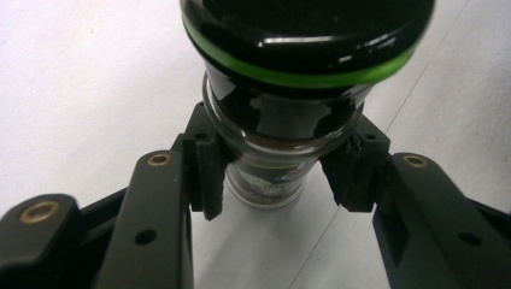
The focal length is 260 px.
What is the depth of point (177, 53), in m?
0.17
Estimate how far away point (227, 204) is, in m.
0.13
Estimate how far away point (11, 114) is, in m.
0.15
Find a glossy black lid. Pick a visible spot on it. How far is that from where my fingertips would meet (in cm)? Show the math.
Where the fingertips would meet: pixel (267, 133), depth ≈ 10.8 cm
Glossy black lid: pixel (295, 37), depth ≈ 3.2 cm
Forward = object depth - fingertip depth = 3.2 - 10.8 = -7.6 cm
Right of the fingertips ≈ 0.0 cm
Down from the fingertips ≈ -0.9 cm
Total distance = √(forward² + right² + down²) = √((-7.6)² + 0.0² + (-0.9)²) = 7.7 cm
